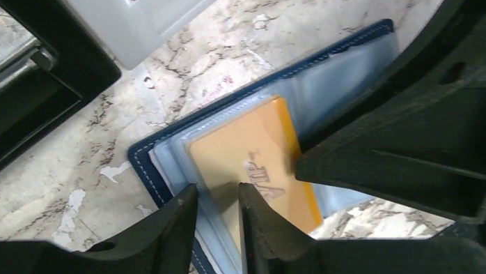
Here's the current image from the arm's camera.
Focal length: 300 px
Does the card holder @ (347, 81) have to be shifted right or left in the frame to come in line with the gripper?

Left.

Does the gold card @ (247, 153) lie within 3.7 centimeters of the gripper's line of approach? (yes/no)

Yes.

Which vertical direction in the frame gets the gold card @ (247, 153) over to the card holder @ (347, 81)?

Up.

